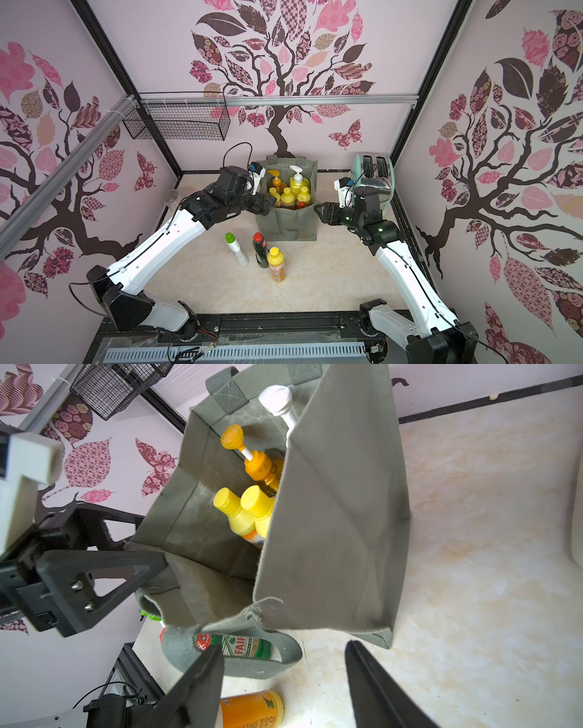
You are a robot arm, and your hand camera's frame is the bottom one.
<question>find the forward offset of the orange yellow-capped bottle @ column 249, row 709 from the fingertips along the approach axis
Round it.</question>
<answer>9 cm</answer>
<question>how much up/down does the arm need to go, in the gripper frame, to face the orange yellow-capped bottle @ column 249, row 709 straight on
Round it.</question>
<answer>down 24 cm</answer>
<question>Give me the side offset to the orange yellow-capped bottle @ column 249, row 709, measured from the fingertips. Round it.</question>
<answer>left 5 cm</answer>
